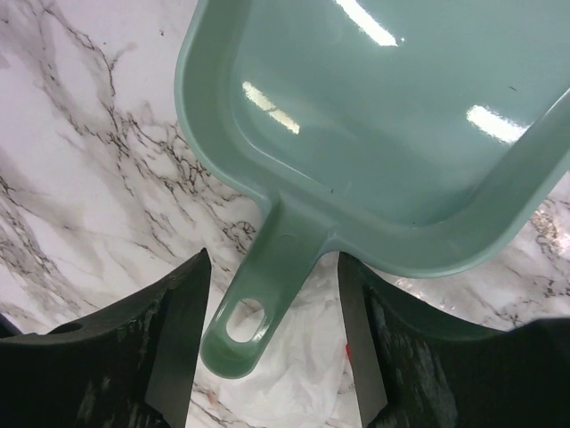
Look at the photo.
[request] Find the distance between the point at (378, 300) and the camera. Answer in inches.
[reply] Depth: 3.7 inches.
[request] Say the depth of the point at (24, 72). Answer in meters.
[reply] Around 0.180 meters.
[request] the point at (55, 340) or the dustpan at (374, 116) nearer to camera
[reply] Going with the point at (55, 340).
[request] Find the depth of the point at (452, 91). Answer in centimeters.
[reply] Depth: 13.6 centimeters.
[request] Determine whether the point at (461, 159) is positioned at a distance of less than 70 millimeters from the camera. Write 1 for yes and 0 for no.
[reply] 0
